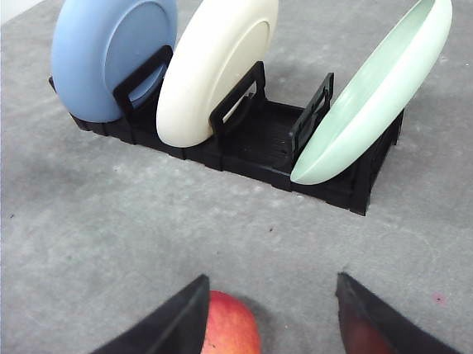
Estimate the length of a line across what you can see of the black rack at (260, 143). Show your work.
Real size ≈ 12.1 cm
Opposite edges: (222, 170), (254, 65)
Size in pixels = √((254 − 222)² + (170 − 65)²) = 110 px
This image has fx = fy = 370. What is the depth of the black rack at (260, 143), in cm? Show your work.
Depth = focal length × real size / size in pixels = 370 × 12.1 / 110 = 40.7 cm
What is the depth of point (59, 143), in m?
0.493
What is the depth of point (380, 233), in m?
0.348
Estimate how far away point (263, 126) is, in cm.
45.4
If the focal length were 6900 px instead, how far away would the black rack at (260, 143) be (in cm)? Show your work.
Depth = focal length × real size / size in pixels = 6900 × 12.1 / 110 = 759.0 cm
